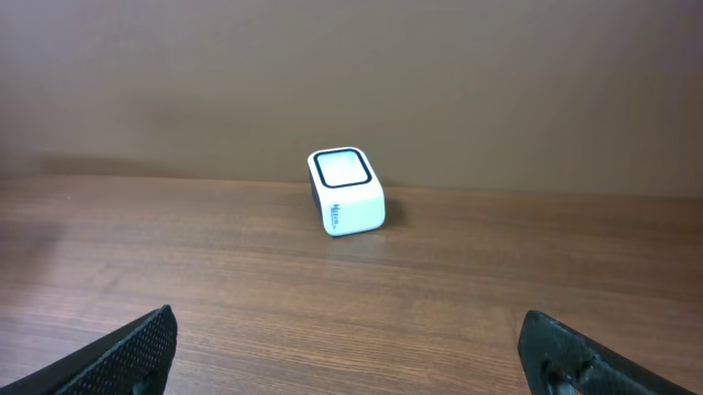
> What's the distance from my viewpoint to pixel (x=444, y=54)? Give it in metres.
roughly 0.520 m
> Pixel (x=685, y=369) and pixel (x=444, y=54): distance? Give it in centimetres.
roughly 43.9 cm
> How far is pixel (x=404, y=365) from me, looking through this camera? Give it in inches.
roughly 11.8 in
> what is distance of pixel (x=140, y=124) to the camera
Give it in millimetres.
roughly 690 mm
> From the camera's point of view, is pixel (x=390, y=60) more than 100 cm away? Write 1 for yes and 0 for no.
0
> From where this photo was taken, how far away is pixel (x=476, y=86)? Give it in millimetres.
roughly 530 mm
